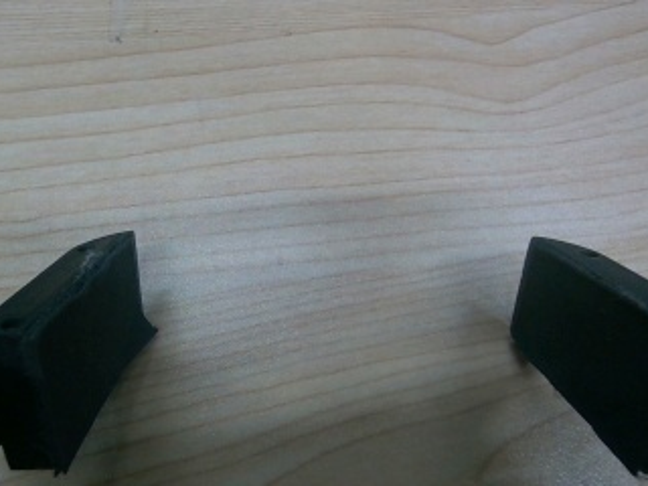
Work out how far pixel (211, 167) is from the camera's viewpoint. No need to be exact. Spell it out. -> twelve centimetres
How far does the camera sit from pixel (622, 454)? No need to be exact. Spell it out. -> seven centimetres
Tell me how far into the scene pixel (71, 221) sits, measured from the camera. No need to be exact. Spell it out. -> eleven centimetres
